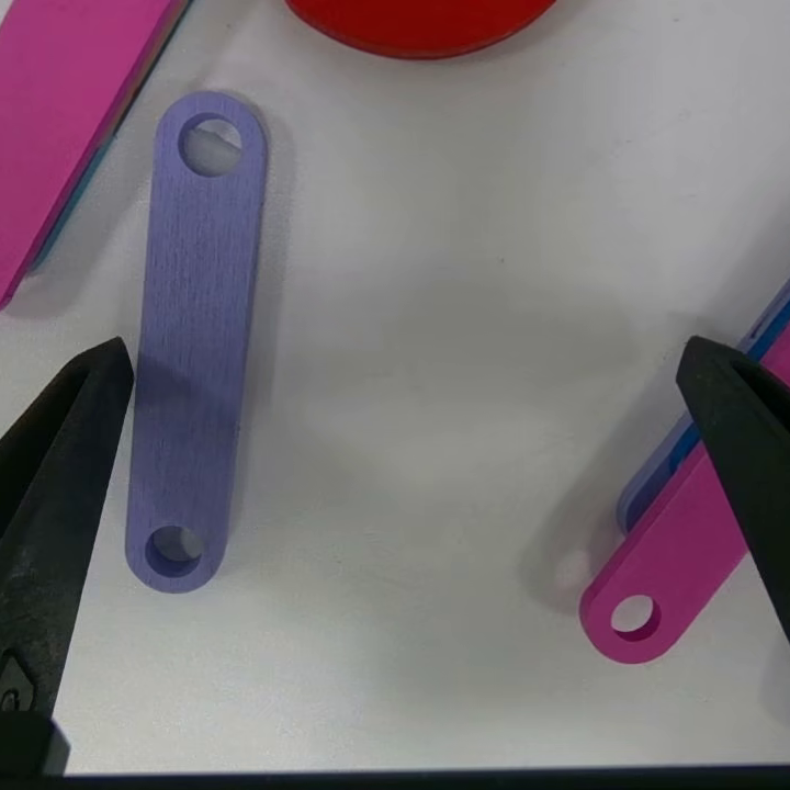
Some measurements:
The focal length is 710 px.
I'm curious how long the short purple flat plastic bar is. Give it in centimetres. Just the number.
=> 8.8
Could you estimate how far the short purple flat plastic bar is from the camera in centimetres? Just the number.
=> 12.2
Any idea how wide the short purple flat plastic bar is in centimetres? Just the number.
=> 1.9
